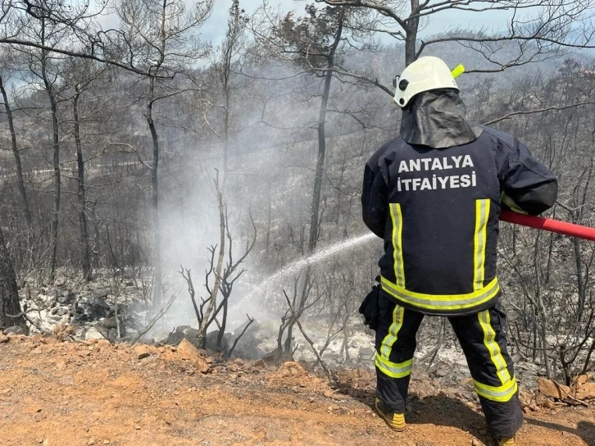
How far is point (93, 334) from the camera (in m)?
7.797
